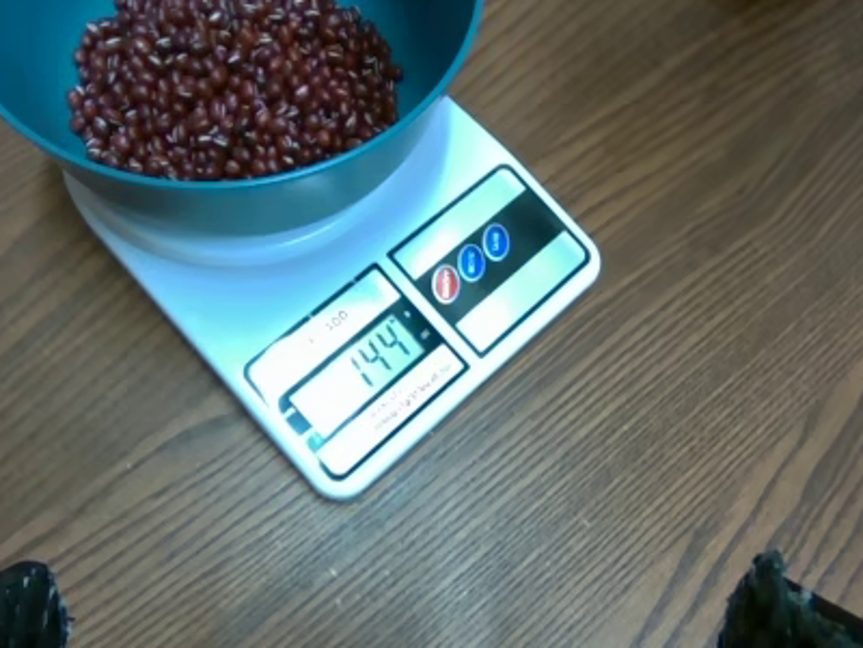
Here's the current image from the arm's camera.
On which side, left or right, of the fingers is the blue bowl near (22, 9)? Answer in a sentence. Relative to the end effector, the blue bowl falls on the left.
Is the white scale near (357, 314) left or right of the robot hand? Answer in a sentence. For alignment with the white scale, the direction of travel is left.
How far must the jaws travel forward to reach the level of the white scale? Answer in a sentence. Along the gripper's pointing direction, the white scale lies ahead of the fingertips by 0.180 m.
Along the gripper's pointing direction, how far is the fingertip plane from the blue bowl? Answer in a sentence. The axial distance from the jaws to the blue bowl is 0.200 m.
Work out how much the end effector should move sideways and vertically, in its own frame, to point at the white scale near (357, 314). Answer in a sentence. The in-plane displacement from the gripper axis to the white scale near (357, 314) amounts to 0.019 m to the left and 0.032 m down.
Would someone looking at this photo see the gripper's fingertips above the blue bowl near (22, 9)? No.
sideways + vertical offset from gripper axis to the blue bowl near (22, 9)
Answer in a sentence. To line the gripper up with the blue bowl near (22, 9) in its own frame, it should move 0.135 m to the left and 0.074 m up.
